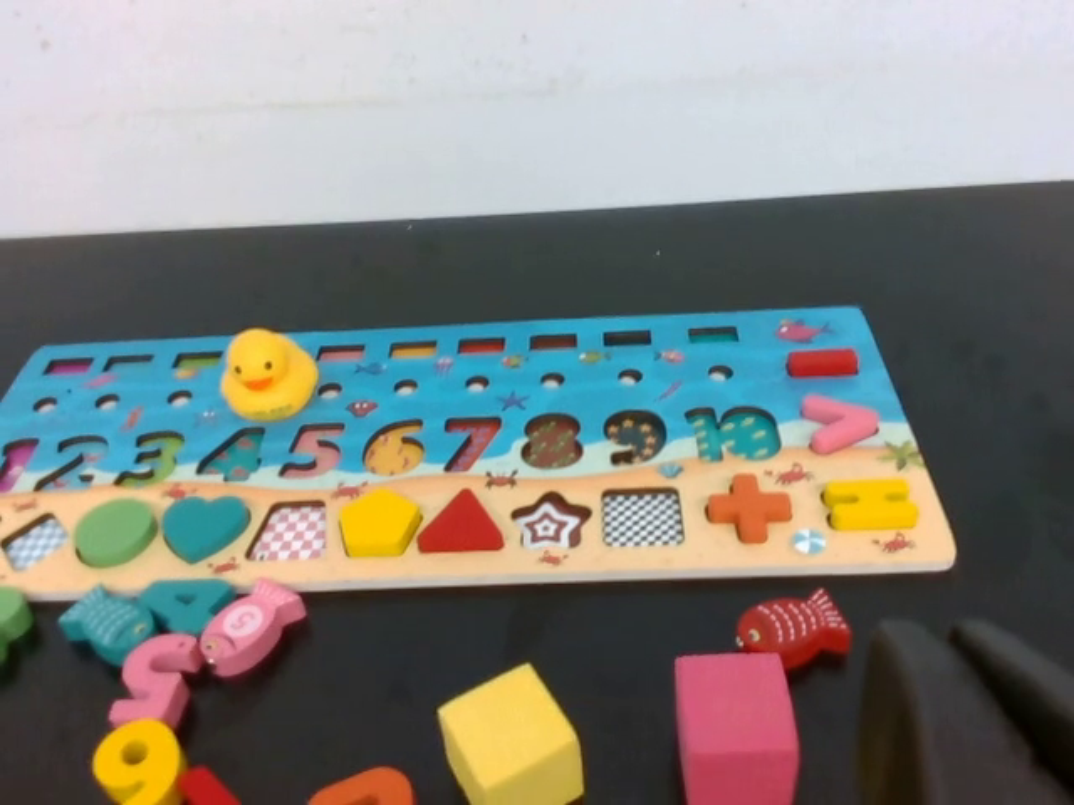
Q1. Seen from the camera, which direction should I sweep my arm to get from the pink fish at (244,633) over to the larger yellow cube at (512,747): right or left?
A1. right

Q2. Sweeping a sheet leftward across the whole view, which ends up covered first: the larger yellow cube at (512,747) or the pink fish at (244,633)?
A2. the larger yellow cube

